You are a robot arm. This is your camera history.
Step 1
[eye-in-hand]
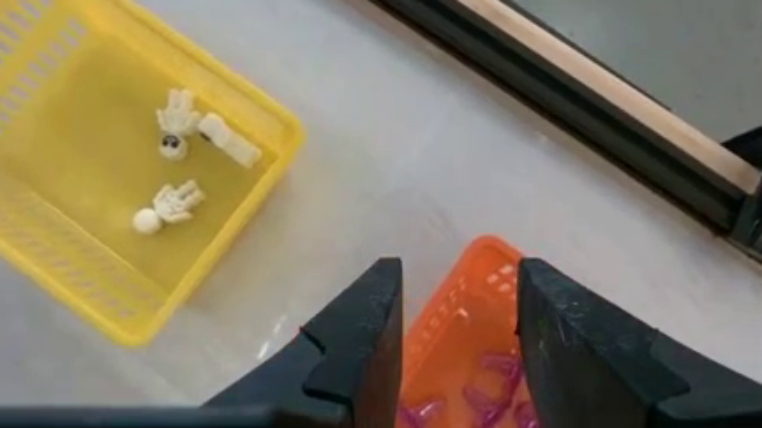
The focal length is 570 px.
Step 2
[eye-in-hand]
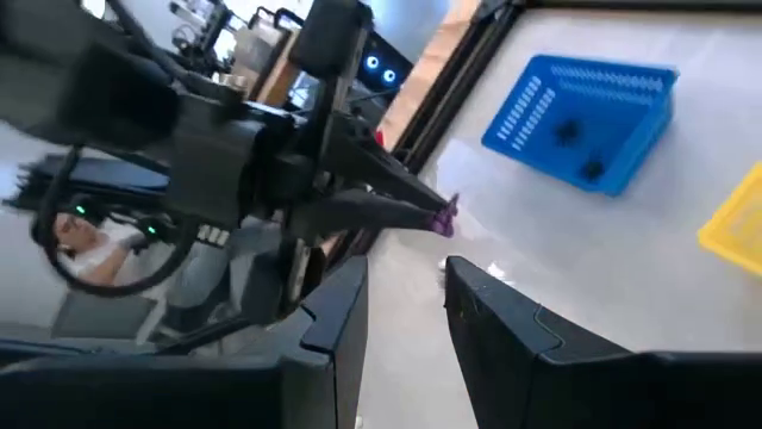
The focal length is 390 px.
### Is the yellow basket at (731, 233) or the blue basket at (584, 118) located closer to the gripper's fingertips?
the yellow basket

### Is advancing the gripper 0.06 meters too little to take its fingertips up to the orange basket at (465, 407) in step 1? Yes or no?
yes

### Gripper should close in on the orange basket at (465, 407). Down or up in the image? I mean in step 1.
down

